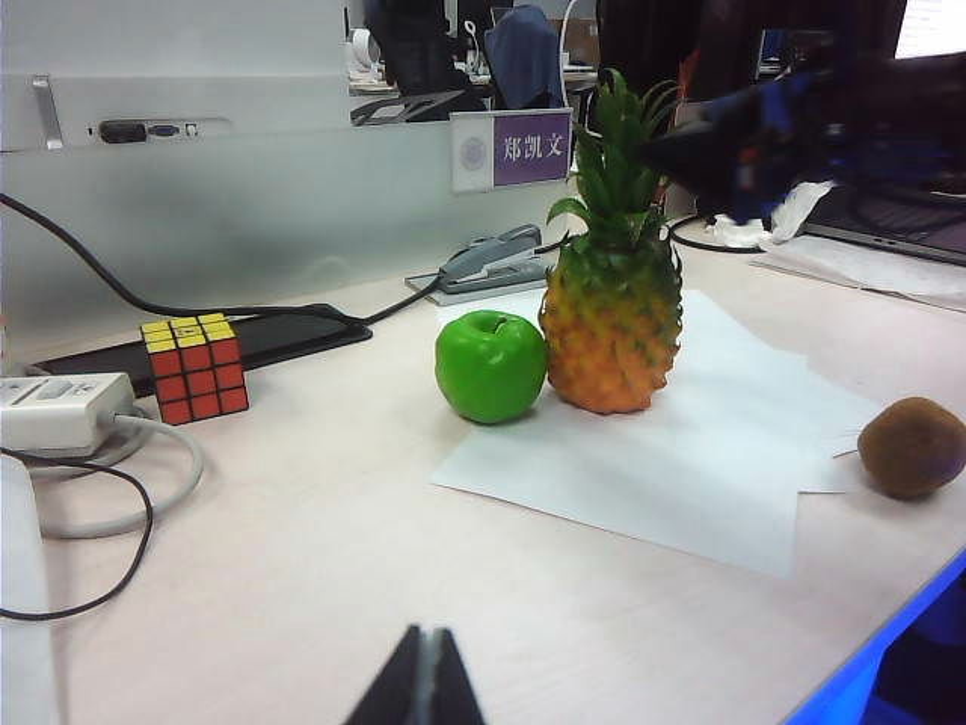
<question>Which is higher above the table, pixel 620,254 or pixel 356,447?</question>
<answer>Pixel 620,254.</answer>
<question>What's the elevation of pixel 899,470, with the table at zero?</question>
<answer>About 0.023 metres.</answer>
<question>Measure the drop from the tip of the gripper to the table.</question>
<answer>About 0.173 metres.</answer>
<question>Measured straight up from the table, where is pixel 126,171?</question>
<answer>About 0.136 metres.</answer>
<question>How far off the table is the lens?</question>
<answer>About 0.249 metres.</answer>
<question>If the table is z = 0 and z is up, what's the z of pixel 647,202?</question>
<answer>About 0.150 metres.</answer>
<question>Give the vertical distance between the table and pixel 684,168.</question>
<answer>About 0.182 metres.</answer>
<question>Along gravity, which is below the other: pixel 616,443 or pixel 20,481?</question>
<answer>Pixel 616,443.</answer>
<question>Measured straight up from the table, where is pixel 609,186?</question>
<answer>About 0.160 metres.</answer>
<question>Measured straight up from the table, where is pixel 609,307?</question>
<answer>About 0.086 metres.</answer>
